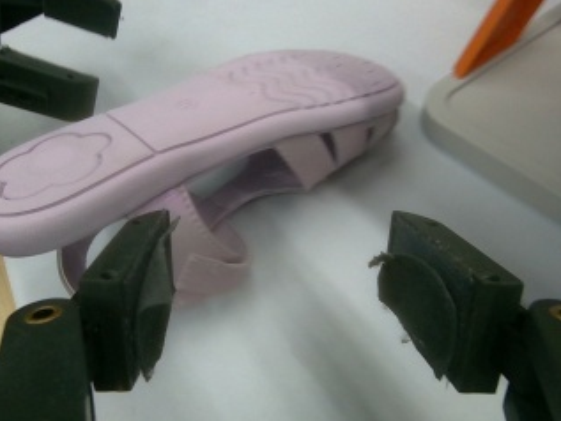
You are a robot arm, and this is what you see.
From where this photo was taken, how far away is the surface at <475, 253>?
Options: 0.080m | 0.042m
0.080m
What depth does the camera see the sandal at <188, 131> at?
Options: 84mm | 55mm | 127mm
127mm
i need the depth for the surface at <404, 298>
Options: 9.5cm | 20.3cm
9.5cm
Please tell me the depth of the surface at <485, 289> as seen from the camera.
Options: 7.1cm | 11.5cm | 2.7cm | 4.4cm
7.1cm
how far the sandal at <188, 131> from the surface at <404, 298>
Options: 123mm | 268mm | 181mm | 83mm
83mm
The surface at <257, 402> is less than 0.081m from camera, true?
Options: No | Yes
No
